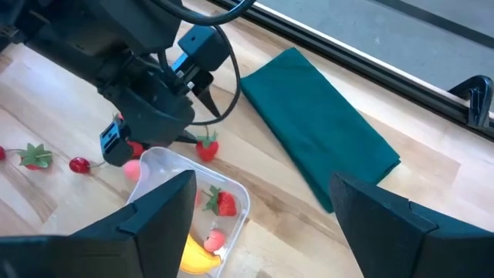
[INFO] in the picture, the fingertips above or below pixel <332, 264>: above
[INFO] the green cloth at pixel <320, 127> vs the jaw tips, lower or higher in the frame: higher
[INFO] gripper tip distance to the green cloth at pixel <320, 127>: 276 millimetres
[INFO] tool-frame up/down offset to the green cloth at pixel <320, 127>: down: 56 millimetres
